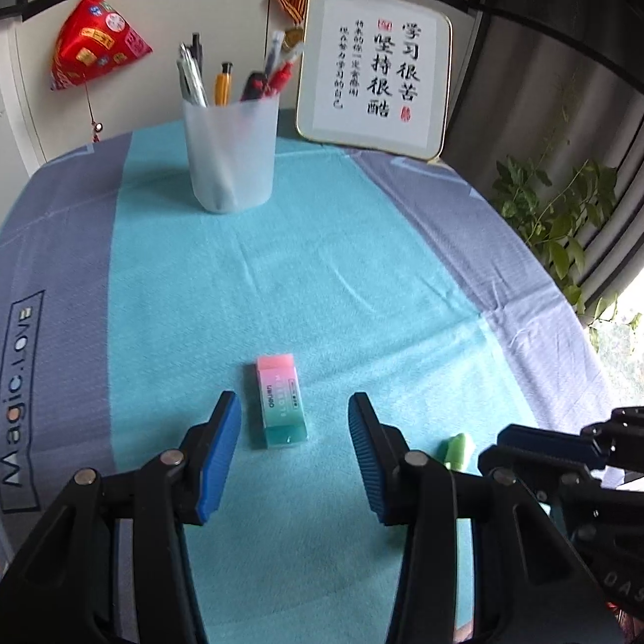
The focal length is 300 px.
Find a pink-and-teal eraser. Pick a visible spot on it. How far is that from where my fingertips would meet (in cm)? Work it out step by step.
Where the fingertips would meet: pixel (299, 403), depth ~ 13.1 cm
Pink-and-teal eraser: pixel (281, 406), depth ~ 14.3 cm
Ahead = object depth - fingertip depth = 14.3 - 13.1 = 1.2 cm
Right of the fingertips ~ -0.9 cm
Down from the fingertips ~ 0.5 cm
Total distance = sqrt(ahead**2 + right**2 + down**2) = sqrt(1.2**2 + (-0.9)**2 + 0.5**2) = 1.6 cm
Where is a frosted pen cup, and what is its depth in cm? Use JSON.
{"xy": [229, 150], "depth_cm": 18.7}
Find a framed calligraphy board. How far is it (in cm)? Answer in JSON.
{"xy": [374, 80], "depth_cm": 27.5}
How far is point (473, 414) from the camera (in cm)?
15.9
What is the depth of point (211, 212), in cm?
23.3
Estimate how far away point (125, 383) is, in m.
0.150
